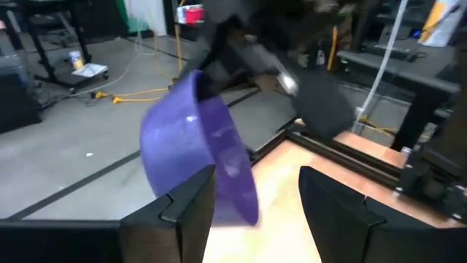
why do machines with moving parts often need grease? grease cuts down friction and wear between the parts that rub together.
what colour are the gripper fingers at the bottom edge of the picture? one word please black
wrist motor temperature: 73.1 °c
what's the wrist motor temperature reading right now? 73.1 °c
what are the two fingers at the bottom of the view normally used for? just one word gripping
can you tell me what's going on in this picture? a blurry purple container is tilted above a light wooden surface in front of a gripper, with a cluttered grey-floored workspace behind it.
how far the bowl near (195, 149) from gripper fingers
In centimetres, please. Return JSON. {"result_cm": 4.0}
